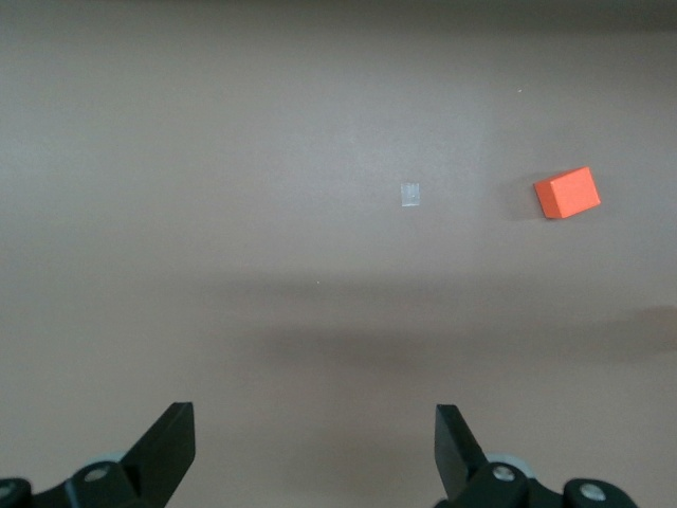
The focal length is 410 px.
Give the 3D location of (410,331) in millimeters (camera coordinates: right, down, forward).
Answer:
(96, 102, 572)

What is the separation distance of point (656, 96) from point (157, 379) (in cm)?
77.6

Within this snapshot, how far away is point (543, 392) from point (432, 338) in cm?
17.7

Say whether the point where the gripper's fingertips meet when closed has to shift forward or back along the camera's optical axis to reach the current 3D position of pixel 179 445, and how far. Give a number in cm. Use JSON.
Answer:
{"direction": "back", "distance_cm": 2.8}

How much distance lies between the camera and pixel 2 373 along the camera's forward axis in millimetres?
608

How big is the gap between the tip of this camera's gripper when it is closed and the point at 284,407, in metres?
0.46

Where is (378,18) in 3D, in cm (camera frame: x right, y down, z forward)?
(4.6, -30.6, 52.0)

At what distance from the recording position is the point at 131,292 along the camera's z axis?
582mm

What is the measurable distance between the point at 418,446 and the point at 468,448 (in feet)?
1.73

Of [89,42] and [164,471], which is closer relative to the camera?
[164,471]

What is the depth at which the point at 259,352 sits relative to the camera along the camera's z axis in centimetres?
58.5

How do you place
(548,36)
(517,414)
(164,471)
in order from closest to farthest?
(164,471)
(548,36)
(517,414)

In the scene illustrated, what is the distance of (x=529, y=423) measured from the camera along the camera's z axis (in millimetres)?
582

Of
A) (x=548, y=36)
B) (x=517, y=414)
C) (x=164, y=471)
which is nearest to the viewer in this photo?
(x=164, y=471)

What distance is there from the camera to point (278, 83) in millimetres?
535

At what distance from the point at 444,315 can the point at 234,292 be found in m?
0.29

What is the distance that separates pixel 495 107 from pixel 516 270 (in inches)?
8.55

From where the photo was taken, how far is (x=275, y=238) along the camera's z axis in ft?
1.85

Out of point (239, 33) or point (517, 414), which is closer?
point (239, 33)

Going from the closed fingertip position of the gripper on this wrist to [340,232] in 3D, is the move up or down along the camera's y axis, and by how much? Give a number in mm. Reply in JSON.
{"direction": "up", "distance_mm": 98}

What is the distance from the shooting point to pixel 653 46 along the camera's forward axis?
510 millimetres

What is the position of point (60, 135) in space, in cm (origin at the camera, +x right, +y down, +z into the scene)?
(-38.5, -16.8, 55.6)

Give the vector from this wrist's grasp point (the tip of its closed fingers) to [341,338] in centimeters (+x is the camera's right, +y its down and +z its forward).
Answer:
(0.9, 5.0, 41.3)

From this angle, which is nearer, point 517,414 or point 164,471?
point 164,471

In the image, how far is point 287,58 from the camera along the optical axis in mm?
530

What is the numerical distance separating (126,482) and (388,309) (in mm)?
483

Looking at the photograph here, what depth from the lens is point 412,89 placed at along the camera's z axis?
1.736ft
